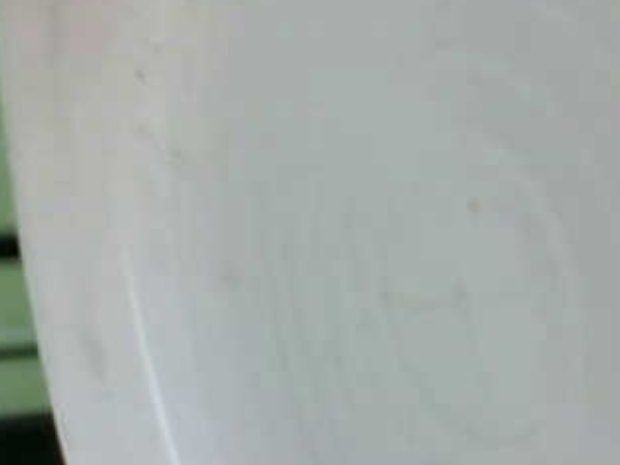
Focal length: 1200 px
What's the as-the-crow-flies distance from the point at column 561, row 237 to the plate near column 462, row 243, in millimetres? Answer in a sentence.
From the point at column 561, row 237 to the plate near column 462, row 243 it is 17 millimetres.
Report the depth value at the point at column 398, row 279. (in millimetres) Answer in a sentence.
The distance from the camera to the point at column 398, row 279 is 142 millimetres.
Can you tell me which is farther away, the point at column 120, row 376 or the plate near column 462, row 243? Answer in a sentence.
Comparing the plate near column 462, row 243 and the point at column 120, row 376, the more distant object is the point at column 120, row 376.
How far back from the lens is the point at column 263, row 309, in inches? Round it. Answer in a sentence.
In this image, the depth of the point at column 263, row 309 is roughly 7 inches.
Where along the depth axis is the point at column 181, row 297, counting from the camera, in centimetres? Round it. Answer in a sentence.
The point at column 181, row 297 has a depth from the camera of 18 centimetres.
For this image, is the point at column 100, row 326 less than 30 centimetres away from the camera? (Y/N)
Y
